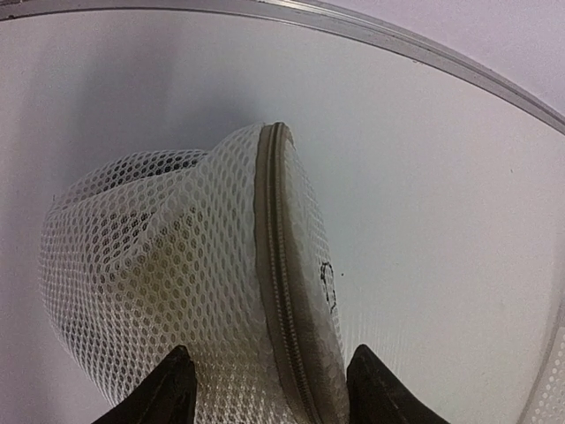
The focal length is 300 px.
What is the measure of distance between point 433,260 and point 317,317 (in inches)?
9.21

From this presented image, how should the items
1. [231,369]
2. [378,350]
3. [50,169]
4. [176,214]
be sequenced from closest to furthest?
[231,369] < [176,214] < [50,169] < [378,350]

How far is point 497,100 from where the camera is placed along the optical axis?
0.302 meters

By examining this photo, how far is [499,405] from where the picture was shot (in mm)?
284

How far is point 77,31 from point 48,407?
340mm

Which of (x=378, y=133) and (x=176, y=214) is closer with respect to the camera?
(x=176, y=214)

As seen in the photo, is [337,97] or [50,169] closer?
[50,169]

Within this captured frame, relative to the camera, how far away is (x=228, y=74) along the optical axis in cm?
22.8

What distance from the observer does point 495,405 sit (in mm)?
282

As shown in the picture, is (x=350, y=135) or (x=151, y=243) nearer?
(x=151, y=243)

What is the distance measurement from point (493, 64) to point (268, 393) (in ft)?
1.529

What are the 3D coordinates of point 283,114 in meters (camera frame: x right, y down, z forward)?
(0.007, -0.075, 0.236)

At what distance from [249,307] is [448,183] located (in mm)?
269

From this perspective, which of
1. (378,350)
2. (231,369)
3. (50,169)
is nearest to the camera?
(231,369)

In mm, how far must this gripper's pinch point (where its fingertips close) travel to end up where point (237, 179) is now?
62

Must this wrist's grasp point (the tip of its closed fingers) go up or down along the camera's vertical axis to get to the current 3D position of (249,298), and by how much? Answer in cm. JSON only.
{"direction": "up", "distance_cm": 2.8}

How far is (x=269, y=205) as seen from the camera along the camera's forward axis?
8.4 centimetres

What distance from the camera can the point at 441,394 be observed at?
25.9 centimetres

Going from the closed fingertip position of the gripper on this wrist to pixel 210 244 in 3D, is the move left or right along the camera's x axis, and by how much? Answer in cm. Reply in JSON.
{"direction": "left", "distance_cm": 2.0}

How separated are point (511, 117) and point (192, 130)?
0.398 meters

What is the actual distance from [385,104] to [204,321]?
248 mm

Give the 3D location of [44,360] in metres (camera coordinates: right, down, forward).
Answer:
(-0.194, 0.129, 0.179)

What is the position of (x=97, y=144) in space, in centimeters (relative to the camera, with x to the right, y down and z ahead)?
(-13.7, -4.9, 20.2)

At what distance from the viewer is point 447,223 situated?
0.267 meters

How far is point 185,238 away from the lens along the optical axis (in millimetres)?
102

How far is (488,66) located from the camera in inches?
12.64

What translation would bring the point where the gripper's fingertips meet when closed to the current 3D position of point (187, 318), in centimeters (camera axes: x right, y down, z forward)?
(-2.9, -1.5, 0.2)
